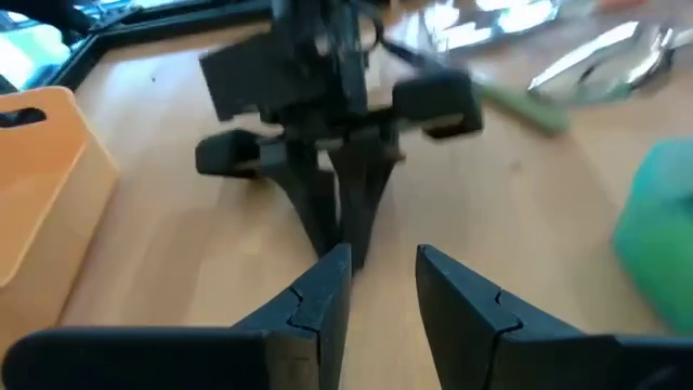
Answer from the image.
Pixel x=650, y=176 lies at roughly 0.16 m from the camera.
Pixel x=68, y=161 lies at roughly 0.31 m from the camera.
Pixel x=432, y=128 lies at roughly 0.23 m from the camera.
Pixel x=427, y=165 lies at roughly 0.27 m from the camera.
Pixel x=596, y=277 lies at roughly 0.20 m from the camera.
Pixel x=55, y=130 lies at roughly 0.29 m from the camera.
